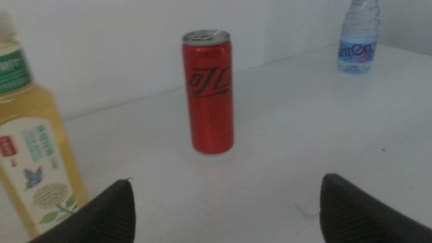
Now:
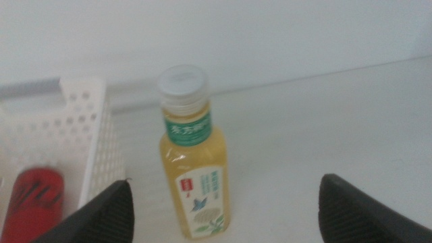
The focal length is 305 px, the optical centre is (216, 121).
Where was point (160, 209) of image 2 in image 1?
[5, 222]
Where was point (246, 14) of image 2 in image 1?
[96, 26]
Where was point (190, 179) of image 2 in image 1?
[8, 138]
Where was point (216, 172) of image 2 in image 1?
[43, 127]
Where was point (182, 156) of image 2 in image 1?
out of view
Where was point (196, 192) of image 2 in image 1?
[24, 158]
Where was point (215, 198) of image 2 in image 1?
[54, 167]
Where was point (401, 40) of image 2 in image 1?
[247, 49]
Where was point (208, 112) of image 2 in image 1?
[16, 52]
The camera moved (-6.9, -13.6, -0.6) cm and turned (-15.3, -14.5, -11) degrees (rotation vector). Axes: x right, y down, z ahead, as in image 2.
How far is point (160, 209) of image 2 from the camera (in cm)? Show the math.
Same point in image 1: (5, 222)
Lens distortion: small
Without the rotation = (5, 222) rotated by (15.3, 14.5, 11) degrees = (103, 102)
Shift in y = 102 - 209 = -107 px
Pixels from centre = 102 - 121 = -19 px
Depth = (focal length × move down - pixels from centre × move ahead) / shift = (305 × (-13.6) - (-19) × (-0.6)) / (-107) = (-4148 - 11.4) / (-107) = -4159.4 / (-107) = 38.9 cm
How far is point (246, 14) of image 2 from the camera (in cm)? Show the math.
Same point in image 1: (96, 26)
Lens distortion: small
Without the rotation = (96, 26) rotated by (15.3, 14.5, 11) degrees = (198, -81)
Shift in y = -81 - 14 = -95 px
Pixels from centre = -81 - 121 = -202 px
Depth = (focal length × move down - pixels from centre × move ahead) / shift = (305 × (-13.6) - (-202) × (-0.6)) / (-95) = (-4148 - 121.2) / (-95) = -4269.2 / (-95) = 44.9 cm
